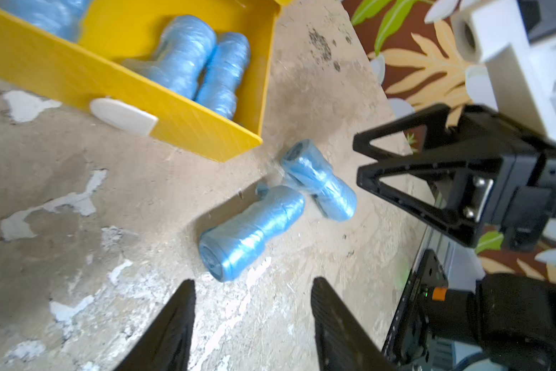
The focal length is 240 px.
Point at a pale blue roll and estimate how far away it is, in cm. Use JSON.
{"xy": [232, 244], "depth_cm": 17.8}
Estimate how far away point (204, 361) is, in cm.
18.0
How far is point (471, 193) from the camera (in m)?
0.151
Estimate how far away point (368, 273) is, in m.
0.321
